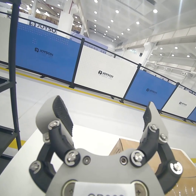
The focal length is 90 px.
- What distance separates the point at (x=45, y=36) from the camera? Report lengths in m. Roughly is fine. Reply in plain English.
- The point at (x=45, y=36) sits about 1.8 meters away.
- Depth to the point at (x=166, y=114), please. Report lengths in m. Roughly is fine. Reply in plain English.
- Maybe 3.0 meters.
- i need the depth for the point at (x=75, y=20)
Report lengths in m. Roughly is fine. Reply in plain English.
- Estimated at 6.8 meters.
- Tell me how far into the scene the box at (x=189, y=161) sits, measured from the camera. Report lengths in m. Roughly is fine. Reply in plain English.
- Maybe 0.3 meters.
